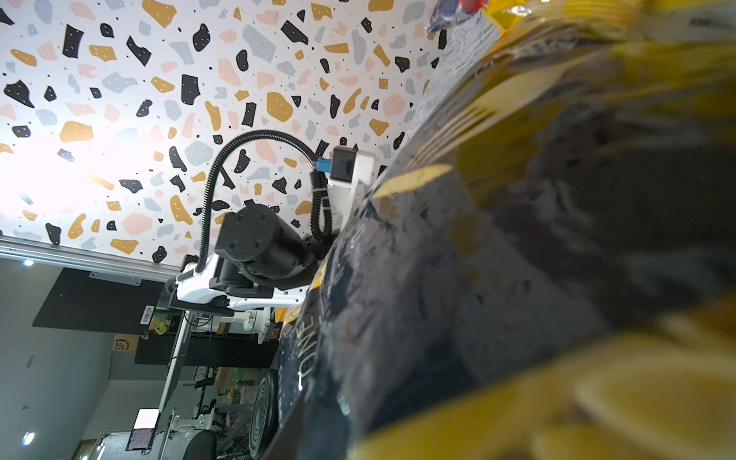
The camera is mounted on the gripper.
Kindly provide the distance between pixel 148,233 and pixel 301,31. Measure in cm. About 59.2 cm.
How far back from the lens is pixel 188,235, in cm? About 67.4 cm.
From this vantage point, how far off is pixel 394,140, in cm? About 73.0 cm.
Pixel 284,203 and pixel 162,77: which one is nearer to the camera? Pixel 162,77.
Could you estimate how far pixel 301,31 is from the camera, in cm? About 56.6 cm.
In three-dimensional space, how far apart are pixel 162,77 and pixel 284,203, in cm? About 35.8 cm.
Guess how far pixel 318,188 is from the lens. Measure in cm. About 28.5 cm.
